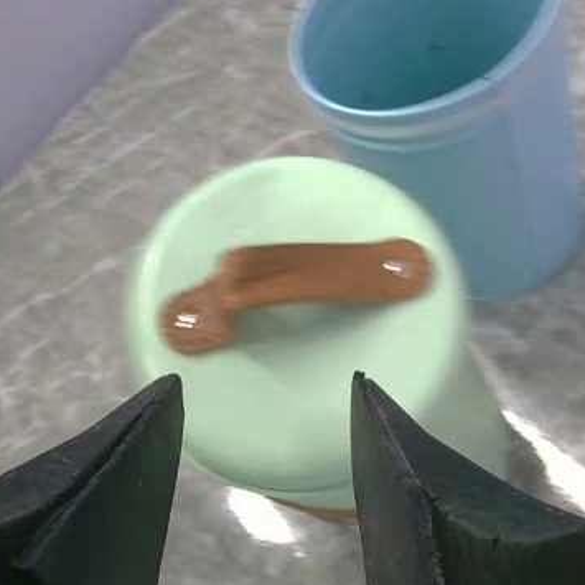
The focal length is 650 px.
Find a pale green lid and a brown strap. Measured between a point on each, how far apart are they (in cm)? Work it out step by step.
Pale green lid: pixel (267, 397), depth ≈ 18.7 cm
Brown strap: pixel (381, 272), depth ≈ 19.1 cm
Offset in the image plane ≈ 4.9 cm
Depth offset = 19.1 - 18.7 = 0.4 cm
Distance = √(offset in the image plane² + depth offset²) = √(4.9² + 0.4²) = 4.9 cm
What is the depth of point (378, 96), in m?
0.34
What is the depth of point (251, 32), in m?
0.54
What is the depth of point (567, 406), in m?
0.31
